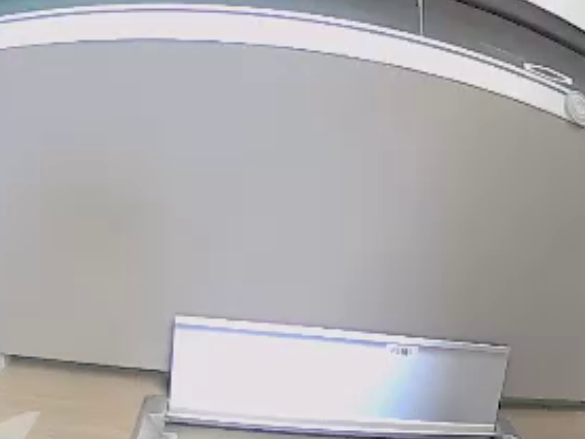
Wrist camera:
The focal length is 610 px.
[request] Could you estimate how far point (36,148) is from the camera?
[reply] 48.2 centimetres
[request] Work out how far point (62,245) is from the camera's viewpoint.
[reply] 49.5 centimetres
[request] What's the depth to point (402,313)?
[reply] 52.7 centimetres
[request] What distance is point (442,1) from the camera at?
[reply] 52.1 centimetres
